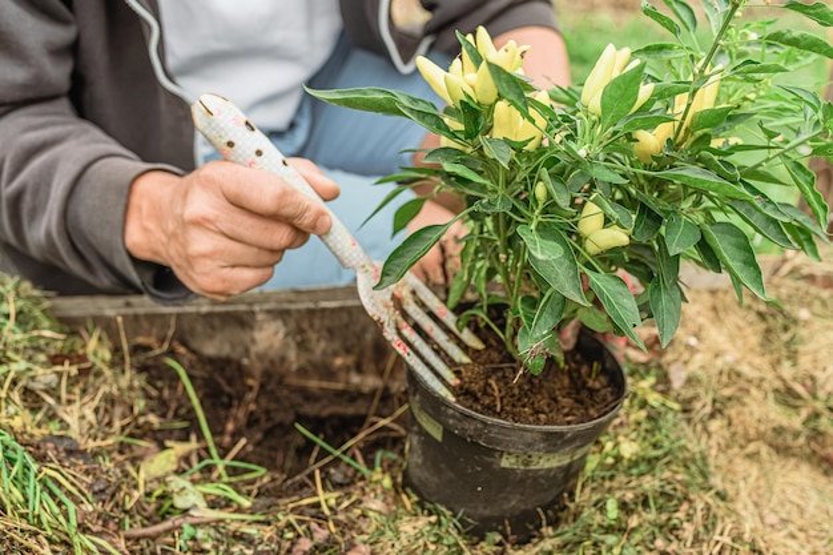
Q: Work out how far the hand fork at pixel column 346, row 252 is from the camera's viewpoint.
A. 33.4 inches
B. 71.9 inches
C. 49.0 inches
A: A.
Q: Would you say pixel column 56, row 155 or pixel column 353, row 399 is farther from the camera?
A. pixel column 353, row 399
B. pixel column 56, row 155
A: A.
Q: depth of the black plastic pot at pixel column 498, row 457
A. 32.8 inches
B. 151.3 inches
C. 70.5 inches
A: A.
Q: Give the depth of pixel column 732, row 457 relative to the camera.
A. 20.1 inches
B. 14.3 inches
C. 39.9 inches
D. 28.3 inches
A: C.
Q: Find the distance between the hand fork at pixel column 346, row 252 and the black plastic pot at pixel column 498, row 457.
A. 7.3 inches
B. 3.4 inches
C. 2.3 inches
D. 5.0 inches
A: A.
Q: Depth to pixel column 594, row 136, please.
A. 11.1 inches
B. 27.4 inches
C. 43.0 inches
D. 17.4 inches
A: B.
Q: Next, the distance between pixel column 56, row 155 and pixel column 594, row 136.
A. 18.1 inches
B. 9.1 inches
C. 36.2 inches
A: A.
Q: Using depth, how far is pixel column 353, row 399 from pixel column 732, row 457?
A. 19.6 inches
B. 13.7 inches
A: B.
